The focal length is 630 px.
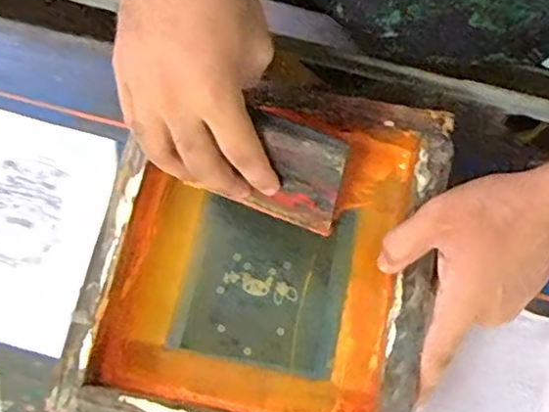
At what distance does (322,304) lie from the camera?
44.5 centimetres

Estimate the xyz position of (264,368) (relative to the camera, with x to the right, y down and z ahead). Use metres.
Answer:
(-0.006, 0.112, 0.438)

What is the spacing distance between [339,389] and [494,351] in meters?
0.125

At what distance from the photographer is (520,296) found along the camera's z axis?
381mm

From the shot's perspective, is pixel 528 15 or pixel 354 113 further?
pixel 354 113

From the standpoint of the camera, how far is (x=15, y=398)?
48.4 cm

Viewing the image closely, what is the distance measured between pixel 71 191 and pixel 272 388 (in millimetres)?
211

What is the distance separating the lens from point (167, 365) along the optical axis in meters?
0.441

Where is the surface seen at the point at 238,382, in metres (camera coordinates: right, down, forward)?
(-0.024, 0.120, 0.437)

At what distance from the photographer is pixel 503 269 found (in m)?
0.369

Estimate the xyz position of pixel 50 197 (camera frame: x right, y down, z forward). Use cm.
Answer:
(-16.8, -0.7, 49.3)

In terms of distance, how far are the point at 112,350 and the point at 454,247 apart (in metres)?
0.240

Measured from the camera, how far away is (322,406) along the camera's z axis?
426 mm

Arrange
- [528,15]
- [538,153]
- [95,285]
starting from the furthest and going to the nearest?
1. [538,153]
2. [95,285]
3. [528,15]

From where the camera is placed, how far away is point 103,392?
1.317 feet

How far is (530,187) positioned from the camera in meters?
0.369

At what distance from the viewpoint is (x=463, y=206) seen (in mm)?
380

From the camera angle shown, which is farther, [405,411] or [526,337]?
[526,337]

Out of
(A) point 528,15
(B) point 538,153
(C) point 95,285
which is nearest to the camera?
(A) point 528,15

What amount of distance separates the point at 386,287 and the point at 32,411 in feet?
0.899

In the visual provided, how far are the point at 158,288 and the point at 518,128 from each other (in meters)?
0.296

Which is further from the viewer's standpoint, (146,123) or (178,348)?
(178,348)

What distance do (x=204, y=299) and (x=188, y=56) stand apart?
7.36 inches
